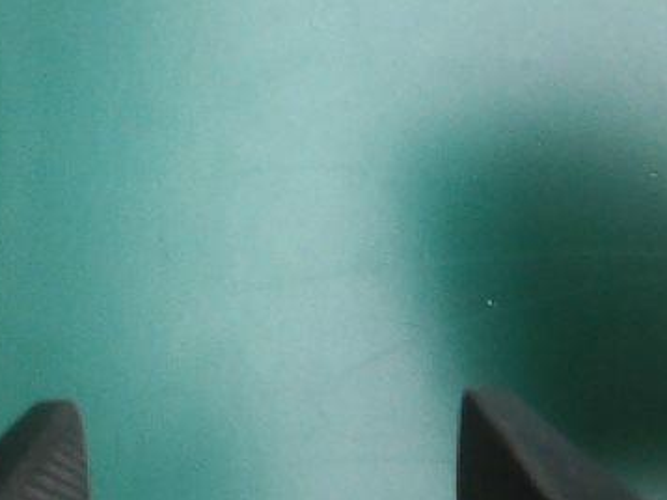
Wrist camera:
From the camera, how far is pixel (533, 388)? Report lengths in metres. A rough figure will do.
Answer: 0.27 m.
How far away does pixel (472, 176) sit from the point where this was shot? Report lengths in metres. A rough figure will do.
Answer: 0.28 m.
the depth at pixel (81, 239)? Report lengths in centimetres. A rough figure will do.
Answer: 25 cm.
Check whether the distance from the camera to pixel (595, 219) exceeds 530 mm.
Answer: No.
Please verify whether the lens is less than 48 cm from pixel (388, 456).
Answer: Yes.
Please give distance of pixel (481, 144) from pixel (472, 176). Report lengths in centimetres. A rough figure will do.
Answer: 1 cm.
